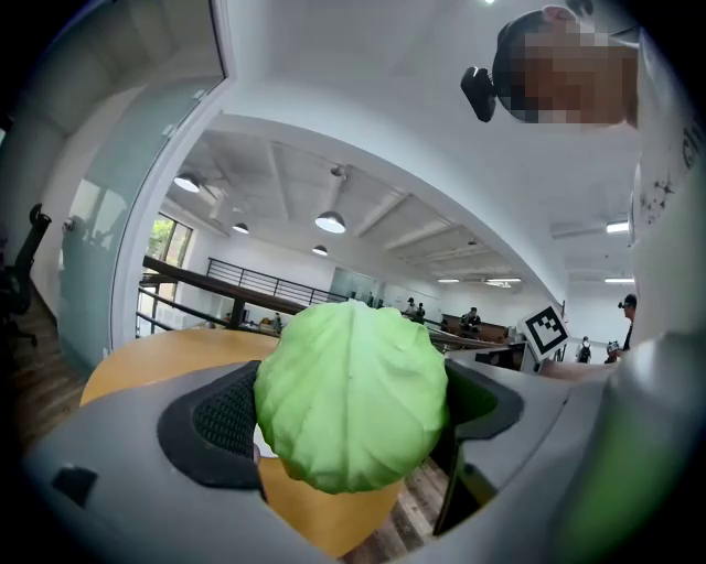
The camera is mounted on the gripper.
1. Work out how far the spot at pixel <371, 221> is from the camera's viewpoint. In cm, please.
It's about 507cm away.
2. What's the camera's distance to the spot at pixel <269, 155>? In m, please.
It's 2.69m away.
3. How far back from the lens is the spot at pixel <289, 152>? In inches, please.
Its depth is about 111in.
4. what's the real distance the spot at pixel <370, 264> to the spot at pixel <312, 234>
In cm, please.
It's about 265cm.
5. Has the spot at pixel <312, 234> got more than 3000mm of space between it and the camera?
yes
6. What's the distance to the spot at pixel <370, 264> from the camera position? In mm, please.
6912mm from the camera.
